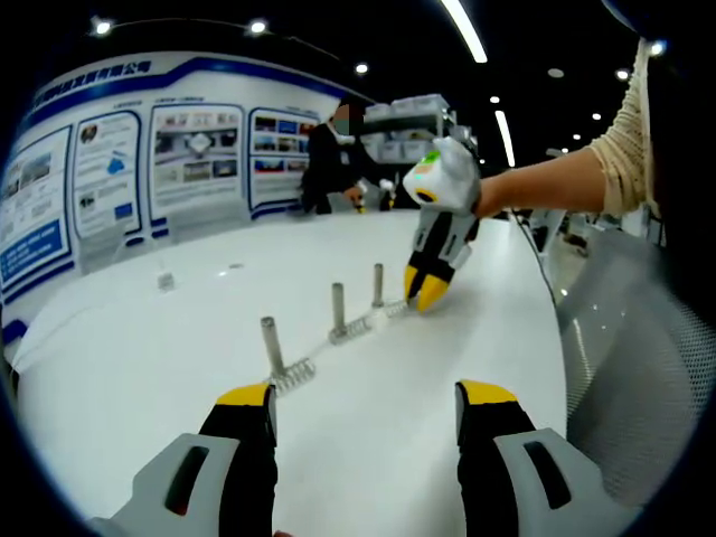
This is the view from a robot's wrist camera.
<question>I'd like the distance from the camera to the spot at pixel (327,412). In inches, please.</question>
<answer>6.2 in</answer>
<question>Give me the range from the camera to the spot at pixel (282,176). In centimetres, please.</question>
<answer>228.5 cm</answer>
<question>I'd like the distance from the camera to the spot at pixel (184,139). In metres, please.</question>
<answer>1.349 m</answer>
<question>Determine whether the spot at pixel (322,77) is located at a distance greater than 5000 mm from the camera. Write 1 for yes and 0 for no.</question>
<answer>0</answer>
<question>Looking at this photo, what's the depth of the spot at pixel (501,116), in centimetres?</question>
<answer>297.6 cm</answer>
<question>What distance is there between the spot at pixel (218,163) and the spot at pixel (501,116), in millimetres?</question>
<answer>4381 mm</answer>
